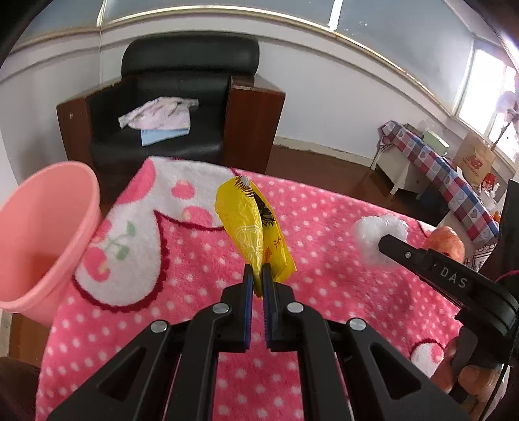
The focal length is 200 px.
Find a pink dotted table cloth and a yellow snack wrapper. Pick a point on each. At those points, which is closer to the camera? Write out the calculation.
Pink dotted table cloth: pixel (161, 256), depth ≈ 16.8 cm
Yellow snack wrapper: pixel (246, 214), depth ≈ 13.4 cm
Compare the depths: 13.4 < 16.8
Answer: yellow snack wrapper
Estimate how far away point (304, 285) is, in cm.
17.8
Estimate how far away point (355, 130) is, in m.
1.399
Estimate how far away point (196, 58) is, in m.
0.787
